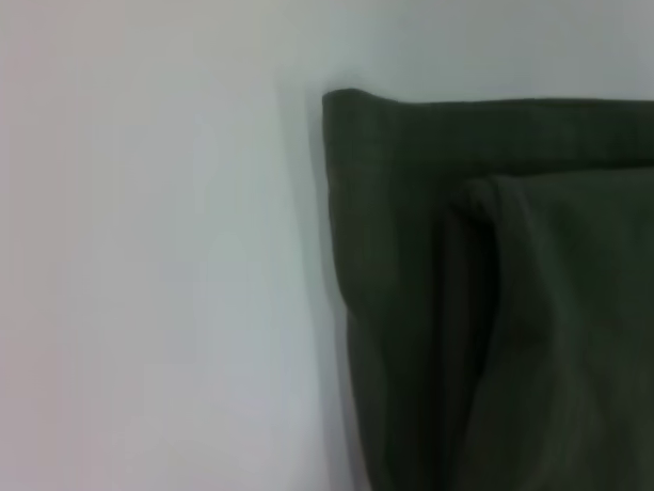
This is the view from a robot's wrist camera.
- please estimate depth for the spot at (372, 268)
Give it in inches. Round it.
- 7in
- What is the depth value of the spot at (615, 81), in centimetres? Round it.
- 24cm
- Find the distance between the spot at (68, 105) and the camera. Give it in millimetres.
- 163mm
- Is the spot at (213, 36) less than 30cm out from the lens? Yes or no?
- Yes
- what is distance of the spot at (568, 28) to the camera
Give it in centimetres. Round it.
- 24cm
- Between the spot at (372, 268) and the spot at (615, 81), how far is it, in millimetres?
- 136mm
